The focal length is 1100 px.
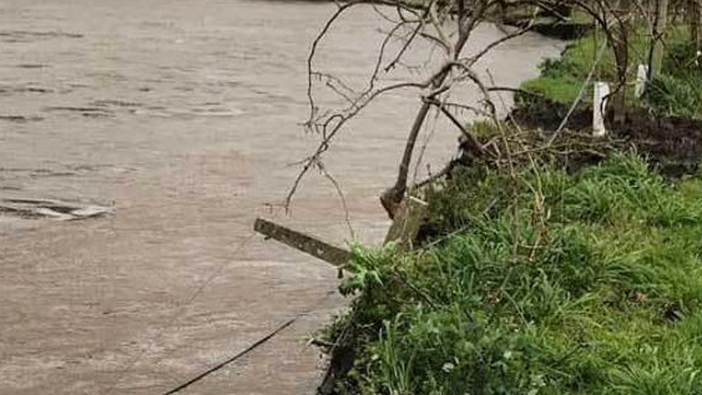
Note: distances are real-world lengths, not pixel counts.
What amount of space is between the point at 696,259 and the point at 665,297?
63cm

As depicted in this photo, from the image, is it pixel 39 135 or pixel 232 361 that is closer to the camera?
pixel 232 361

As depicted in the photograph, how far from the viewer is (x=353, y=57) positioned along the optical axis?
82.7 ft

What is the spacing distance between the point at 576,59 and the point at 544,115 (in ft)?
26.5

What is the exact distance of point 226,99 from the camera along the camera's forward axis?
56.8 feet

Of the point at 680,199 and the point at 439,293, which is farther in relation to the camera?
the point at 680,199

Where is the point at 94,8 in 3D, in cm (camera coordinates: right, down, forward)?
(-1097, -811, 4678)

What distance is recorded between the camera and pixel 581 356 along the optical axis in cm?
485

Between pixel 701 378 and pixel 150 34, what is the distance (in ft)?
91.8

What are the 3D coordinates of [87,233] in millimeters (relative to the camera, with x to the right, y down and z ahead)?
(-2093, 286, 8654)

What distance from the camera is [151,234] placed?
8758 mm

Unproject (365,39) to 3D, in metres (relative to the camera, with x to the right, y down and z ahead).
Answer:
(0.42, -4.55, 32.01)

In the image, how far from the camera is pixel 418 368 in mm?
4542

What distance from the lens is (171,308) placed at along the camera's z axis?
6.94 m

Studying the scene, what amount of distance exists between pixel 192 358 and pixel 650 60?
7.34 meters

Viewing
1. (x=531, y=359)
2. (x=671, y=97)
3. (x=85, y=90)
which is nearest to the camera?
(x=531, y=359)

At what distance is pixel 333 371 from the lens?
516 centimetres

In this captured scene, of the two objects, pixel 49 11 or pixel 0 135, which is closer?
pixel 0 135

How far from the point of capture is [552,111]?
11504 mm

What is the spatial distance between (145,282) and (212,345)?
4.23ft

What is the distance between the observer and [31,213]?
921cm

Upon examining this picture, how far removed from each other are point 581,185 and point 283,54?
19547mm

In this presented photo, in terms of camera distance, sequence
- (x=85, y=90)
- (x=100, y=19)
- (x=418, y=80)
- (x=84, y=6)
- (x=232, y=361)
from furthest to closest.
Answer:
(x=84, y=6), (x=100, y=19), (x=418, y=80), (x=85, y=90), (x=232, y=361)
